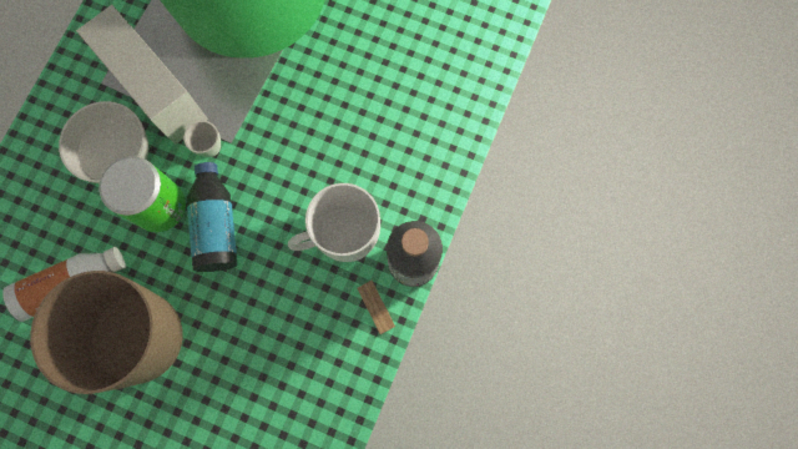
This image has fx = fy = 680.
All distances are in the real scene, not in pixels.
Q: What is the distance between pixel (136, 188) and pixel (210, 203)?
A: 9.2 cm
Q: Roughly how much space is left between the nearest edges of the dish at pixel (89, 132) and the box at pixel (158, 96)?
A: 1.3 cm
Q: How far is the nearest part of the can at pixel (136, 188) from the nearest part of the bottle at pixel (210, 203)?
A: 0.9 cm
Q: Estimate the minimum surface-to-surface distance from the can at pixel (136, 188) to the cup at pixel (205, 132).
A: 4.7 cm
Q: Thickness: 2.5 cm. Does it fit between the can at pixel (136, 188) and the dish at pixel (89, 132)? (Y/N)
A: N
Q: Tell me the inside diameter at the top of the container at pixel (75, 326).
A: 13.1 cm
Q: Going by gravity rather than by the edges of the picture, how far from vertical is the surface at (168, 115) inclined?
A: 1°
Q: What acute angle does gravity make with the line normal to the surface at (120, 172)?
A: 0°
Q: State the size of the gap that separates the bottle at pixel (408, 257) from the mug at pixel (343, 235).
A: 1.6 cm
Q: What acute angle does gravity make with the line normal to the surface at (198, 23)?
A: 87°
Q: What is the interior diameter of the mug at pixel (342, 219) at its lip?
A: 8.6 cm
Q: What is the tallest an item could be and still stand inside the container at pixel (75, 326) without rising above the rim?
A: 13.1 cm
